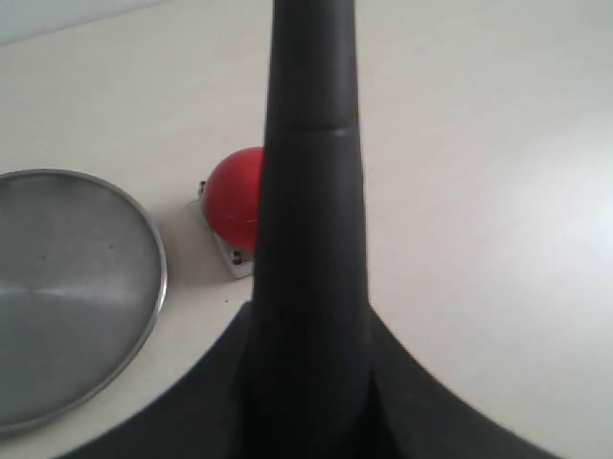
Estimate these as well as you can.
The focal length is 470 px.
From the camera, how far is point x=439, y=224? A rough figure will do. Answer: 0.44m, roughly.
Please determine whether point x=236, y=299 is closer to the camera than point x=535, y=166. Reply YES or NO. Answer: YES.
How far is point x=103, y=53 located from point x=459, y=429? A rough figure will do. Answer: 0.52m or so.
